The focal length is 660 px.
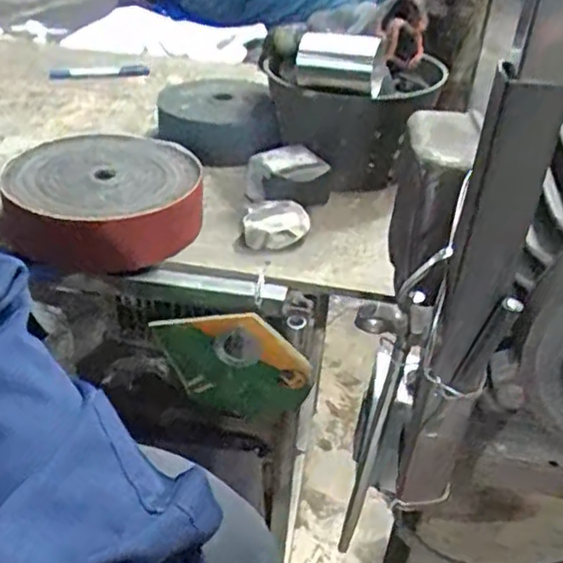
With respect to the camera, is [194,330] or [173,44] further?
[173,44]

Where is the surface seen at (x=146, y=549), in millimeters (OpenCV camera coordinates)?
(-53, 105, 257)

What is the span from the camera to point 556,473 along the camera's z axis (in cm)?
39.9

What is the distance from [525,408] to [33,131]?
2.093ft

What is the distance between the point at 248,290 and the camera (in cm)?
54.2

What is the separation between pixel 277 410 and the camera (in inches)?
22.36

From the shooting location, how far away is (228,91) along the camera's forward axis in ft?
2.431

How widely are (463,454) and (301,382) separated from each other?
0.538ft

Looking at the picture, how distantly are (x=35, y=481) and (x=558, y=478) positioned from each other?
30.1 centimetres

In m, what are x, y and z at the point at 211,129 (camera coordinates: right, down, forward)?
(-0.073, -0.158, 0.695)

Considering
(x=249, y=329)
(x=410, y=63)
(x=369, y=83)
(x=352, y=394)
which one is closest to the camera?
(x=249, y=329)

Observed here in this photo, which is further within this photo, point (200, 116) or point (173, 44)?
point (173, 44)

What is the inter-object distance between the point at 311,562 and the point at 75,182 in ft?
2.728

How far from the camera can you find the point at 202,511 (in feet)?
0.896

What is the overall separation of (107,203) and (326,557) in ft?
2.728

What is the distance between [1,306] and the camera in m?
0.299

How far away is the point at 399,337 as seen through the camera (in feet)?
1.105

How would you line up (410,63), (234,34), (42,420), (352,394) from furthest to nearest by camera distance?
(352,394), (234,34), (410,63), (42,420)

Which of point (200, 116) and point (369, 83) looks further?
point (200, 116)

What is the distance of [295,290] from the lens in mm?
541

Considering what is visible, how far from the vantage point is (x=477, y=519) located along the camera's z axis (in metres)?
0.570

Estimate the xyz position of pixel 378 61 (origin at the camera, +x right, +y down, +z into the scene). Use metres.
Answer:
(0.085, -0.192, 0.590)

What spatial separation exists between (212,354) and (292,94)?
254mm
